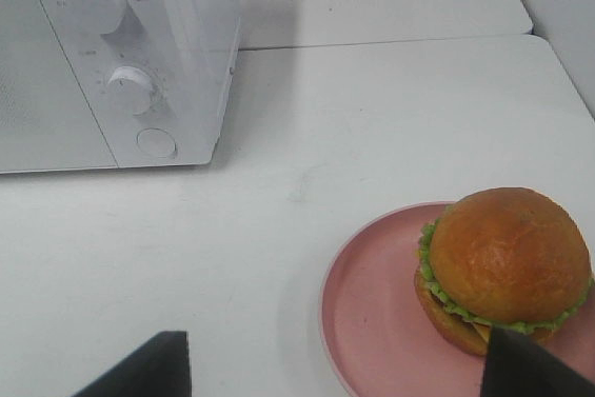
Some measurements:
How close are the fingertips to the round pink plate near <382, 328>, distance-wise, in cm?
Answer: 29.2 cm
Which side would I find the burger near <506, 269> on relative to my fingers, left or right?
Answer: Right
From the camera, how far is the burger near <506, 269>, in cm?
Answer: 32.0 cm
